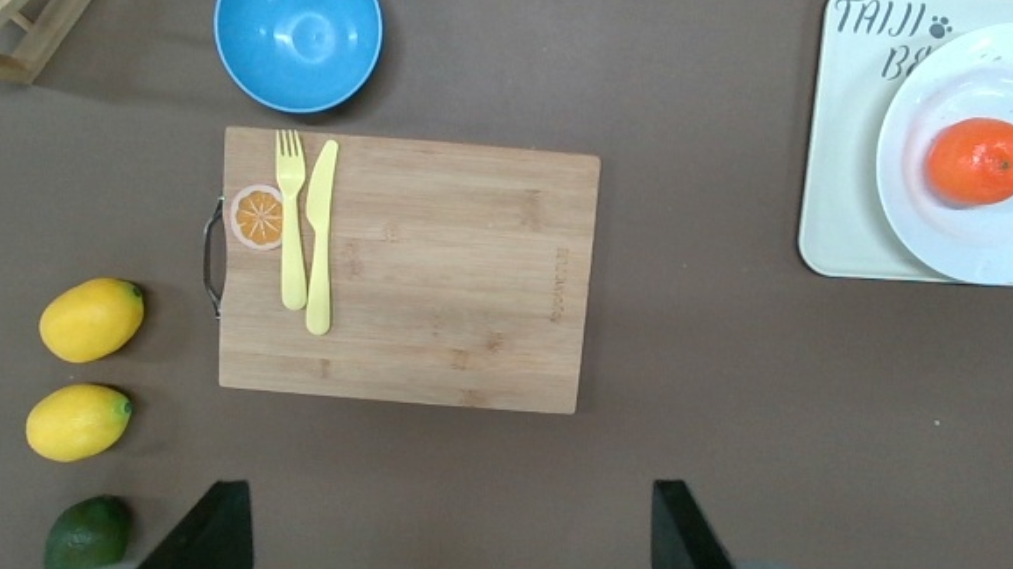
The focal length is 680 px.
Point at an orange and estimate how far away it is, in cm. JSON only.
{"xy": [978, 160], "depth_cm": 55.9}
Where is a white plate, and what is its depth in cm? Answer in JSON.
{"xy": [991, 72], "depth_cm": 59.8}
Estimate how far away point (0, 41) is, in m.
0.59
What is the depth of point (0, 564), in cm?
65.9
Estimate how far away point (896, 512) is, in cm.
65.2
